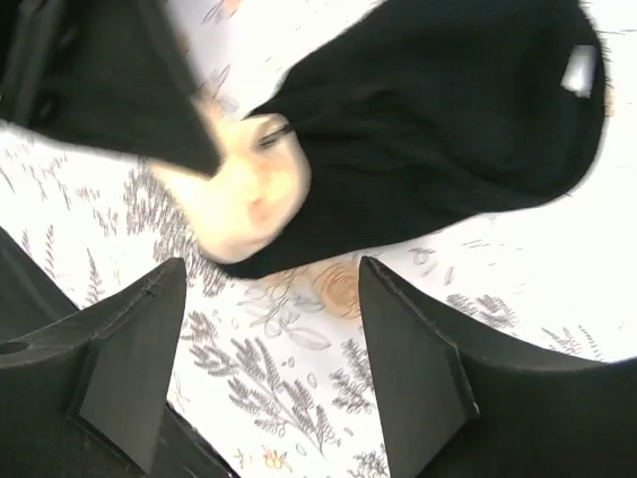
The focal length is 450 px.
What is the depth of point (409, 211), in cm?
19.4
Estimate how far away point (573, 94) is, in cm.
17.5
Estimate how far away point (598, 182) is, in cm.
17.6
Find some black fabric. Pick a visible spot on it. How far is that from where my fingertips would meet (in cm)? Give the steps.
Where the fingertips would meet: pixel (271, 269), depth ~ 14.9 cm
Black fabric: pixel (435, 116), depth ~ 18.4 cm
Forward = object depth - fingertip depth = 18.4 - 14.9 = 3.5 cm
Right of the fingertips ~ 6.8 cm
Down from the fingertips ~ -5.9 cm
Straight-line distance = sqrt(forward**2 + right**2 + down**2) = sqrt(3.5**2 + 6.8**2 + (-5.9)**2) = 9.7 cm
